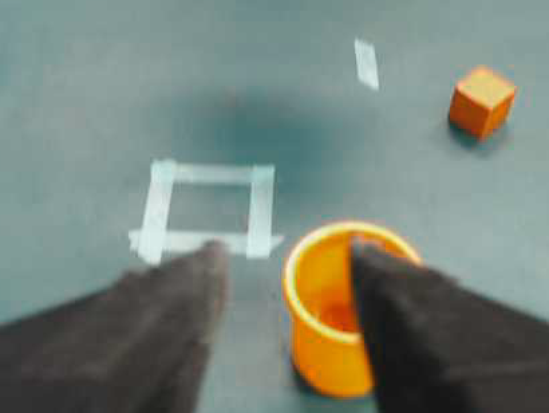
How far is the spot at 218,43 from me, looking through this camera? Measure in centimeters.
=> 52.5
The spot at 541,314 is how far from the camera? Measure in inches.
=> 16.0
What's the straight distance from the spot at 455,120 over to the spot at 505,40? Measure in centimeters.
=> 8.7
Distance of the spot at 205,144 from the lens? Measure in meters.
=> 0.470
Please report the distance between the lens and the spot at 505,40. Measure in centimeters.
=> 53.8
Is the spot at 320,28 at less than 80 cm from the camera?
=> Yes.
